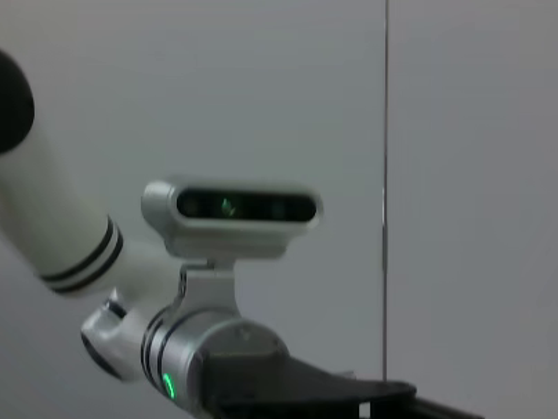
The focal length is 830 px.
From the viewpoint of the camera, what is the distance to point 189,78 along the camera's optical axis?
2.599 ft

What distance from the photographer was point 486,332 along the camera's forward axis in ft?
2.622

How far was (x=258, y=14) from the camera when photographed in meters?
0.785

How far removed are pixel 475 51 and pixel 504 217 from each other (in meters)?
0.157

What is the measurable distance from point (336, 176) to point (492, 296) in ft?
0.608

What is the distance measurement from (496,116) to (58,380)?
19.28 inches

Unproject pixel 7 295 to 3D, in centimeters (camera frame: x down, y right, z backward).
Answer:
(8.3, -26.4, -81.4)

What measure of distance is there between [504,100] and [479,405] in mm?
289

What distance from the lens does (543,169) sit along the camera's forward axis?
785 millimetres

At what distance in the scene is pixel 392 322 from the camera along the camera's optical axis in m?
0.801

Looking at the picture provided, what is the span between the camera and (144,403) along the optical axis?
0.818m

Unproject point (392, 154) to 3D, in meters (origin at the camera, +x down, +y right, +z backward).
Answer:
(-0.052, 0.107, -0.789)

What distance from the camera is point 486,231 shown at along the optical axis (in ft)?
2.597

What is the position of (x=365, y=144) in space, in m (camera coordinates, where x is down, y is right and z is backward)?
(-0.061, 0.081, -0.789)

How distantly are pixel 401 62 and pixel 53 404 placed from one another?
18.51 inches

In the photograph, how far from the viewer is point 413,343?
2.631 ft

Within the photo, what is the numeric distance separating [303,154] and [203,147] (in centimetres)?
9.5

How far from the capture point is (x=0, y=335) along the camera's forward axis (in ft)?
2.682
